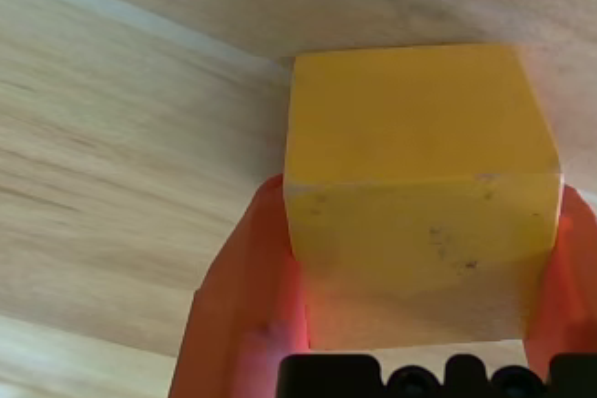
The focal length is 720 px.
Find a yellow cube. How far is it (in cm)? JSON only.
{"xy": [422, 154], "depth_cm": 11.1}
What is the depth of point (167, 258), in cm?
16.2
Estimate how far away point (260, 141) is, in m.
0.144
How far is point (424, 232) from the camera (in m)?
0.114
